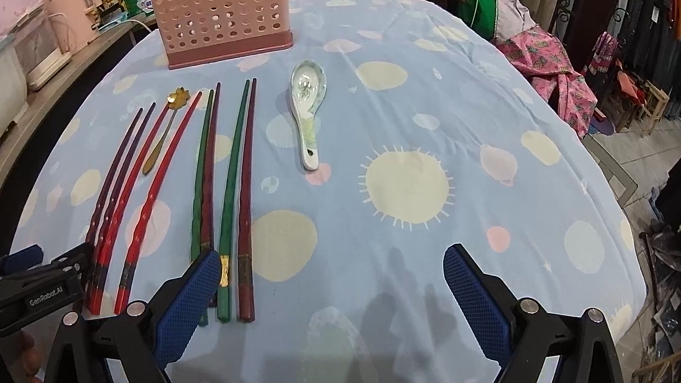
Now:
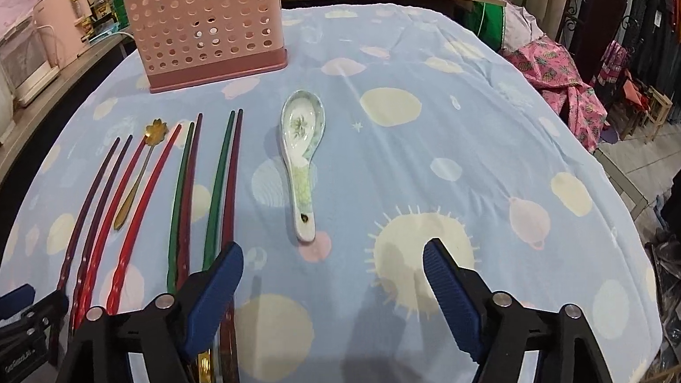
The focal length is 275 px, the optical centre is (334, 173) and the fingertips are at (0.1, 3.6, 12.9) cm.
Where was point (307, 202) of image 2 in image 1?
[312, 142]
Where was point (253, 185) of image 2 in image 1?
[268, 132]
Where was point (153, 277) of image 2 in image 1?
[179, 206]
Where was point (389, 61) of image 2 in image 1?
[382, 41]
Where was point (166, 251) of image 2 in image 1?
[193, 184]
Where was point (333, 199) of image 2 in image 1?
[333, 141]
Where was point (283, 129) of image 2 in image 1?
[292, 90]
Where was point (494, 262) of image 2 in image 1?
[466, 191]
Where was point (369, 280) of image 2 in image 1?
[362, 197]
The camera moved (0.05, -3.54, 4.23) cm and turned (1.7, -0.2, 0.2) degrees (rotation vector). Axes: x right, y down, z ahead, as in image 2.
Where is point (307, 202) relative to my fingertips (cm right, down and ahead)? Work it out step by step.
Same point in image 1: (312, 142)
Lens distortion: small
With the camera's turn undone = (312, 142) rotated by (-1.7, 0.2, -0.2) degrees = (313, 150)
Disparity in y = 150 - 202 = -52 px
Pixels from centre = 150 - 173 = -23 px
Depth = (focal length * move down - pixels from centre * move ahead) / disparity = (275 * (-3.54) - (-23) * 4.23) / (-52) = (-973.5 - (-97.29)) / (-52) = -876.21 / (-52) = 16.9 cm
Right of the camera = (x - centre x) * depth / focal length = (307 - 334) * 16.9 / 275 = -1.7 cm
Down from the camera = (y - centre y) * depth / focal length = (202 - 173) * 16.9 / 275 = 1.8 cm
From the fingertips = (right, down, depth) - fingertips = (-1.7, 1.8, 16.9) - (0.1, 3.6, 12.9) = (-1.8, -1.8, 4.0) cm
Would closing now pinch that exact spot? no
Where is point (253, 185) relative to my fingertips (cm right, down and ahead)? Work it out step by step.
Same point in image 1: (268, 132)
Lens distortion: small
With the camera's turn undone = (268, 132) rotated by (-1.7, 0.2, -0.2) degrees = (269, 141)
Disparity in y = 141 - 185 = -44 px
Pixels from centre = 141 - 173 = -32 px
Depth = (focal length * move down - pixels from centre * move ahead) / disparity = (275 * (-3.54) - (-32) * 4.23) / (-44) = (-973.5 - (-135.36)) / (-44) = -838.14 / (-44) = 19.0 cm
Right of the camera: about -5.8 cm
Down from the camera: about 0.9 cm
From the fingertips = (right, down, depth) - fingertips = (-5.8, 0.9, 19.0) - (0.1, 3.6, 12.9) = (-5.9, -2.7, 6.1) cm
Would closing now pinch that exact spot? no
